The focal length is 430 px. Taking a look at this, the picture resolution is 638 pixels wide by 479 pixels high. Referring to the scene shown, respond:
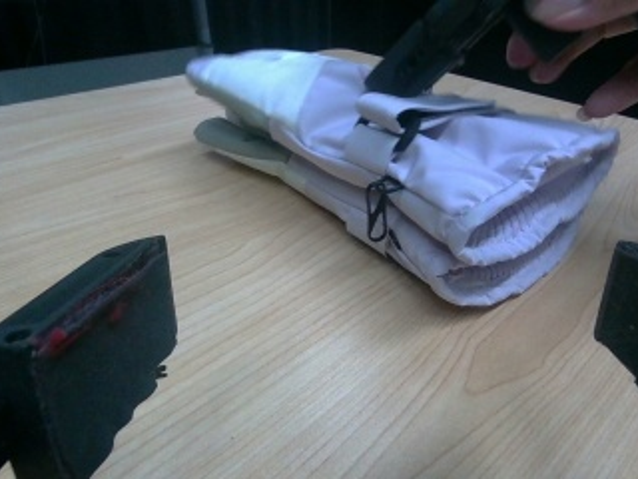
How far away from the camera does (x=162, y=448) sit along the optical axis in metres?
0.138

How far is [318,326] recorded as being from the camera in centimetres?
18.1

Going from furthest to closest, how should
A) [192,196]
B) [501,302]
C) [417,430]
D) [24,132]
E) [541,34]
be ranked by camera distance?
[24,132] > [192,196] > [501,302] > [541,34] > [417,430]

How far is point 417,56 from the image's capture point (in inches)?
7.47

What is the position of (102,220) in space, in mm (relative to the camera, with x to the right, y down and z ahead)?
(-121, -11, 250)

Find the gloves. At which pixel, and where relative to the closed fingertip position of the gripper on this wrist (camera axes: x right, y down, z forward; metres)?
(401, 190), offset (0.018, -0.028, 0.063)

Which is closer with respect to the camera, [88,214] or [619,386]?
[619,386]

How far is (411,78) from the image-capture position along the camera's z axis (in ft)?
0.640

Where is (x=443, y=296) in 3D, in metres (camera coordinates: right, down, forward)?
(0.052, 0.024, 0.177)

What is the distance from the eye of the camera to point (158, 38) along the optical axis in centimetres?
117.1

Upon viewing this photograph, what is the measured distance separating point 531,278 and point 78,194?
0.871 feet

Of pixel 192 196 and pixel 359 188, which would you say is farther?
pixel 192 196

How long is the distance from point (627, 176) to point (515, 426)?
0.239 meters

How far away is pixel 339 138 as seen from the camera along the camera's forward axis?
21.1cm

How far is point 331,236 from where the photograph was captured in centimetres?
23.6

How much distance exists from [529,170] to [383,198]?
59 millimetres

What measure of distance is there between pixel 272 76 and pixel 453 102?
10.5 cm

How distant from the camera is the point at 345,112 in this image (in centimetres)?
22.1
